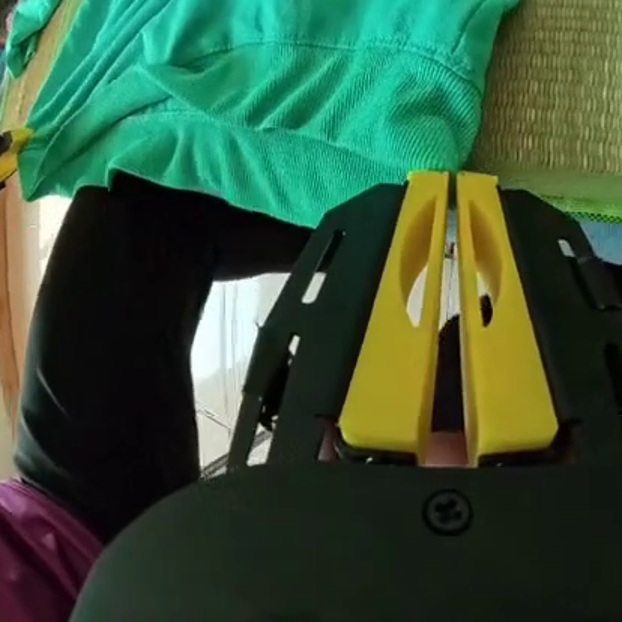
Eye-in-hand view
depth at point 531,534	1.8 in
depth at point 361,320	3.2 in
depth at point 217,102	9.9 in
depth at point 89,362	15.3 in
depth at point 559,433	2.4 in
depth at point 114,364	15.8 in
